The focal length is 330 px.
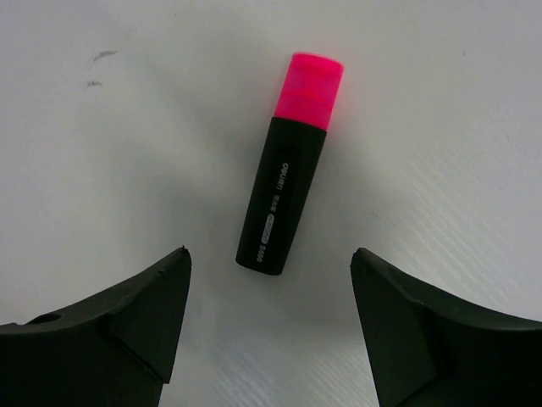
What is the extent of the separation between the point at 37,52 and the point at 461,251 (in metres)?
0.249

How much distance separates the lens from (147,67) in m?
0.178

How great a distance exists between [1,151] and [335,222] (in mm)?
189

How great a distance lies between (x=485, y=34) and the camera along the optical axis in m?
0.161

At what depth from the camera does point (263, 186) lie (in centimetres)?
15.8

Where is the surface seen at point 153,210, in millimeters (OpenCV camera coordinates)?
(-65, 2, 176)

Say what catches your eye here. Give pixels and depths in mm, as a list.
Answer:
- pink cap (309, 91): 154 mm

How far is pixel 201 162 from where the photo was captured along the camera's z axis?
0.570 feet

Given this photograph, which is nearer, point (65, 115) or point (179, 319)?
point (179, 319)

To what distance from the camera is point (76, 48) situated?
182 millimetres

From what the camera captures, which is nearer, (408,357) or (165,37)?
(408,357)

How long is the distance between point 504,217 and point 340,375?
0.111 metres

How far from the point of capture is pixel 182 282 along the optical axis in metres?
0.135

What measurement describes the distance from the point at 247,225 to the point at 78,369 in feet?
0.341

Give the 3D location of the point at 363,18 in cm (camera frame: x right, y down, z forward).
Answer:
(4.4, -9.5, 16.7)

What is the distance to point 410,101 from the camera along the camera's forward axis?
16.4 cm

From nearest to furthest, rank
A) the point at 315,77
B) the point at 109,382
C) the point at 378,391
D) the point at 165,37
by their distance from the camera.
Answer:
the point at 109,382 < the point at 378,391 < the point at 315,77 < the point at 165,37

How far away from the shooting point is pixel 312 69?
0.505 feet
